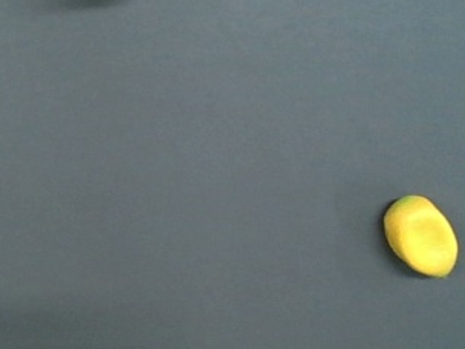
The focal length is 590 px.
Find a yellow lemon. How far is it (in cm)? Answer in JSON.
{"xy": [421, 236], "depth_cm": 56.1}
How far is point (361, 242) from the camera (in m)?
0.592
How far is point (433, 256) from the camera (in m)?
0.563
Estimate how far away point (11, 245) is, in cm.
59.0
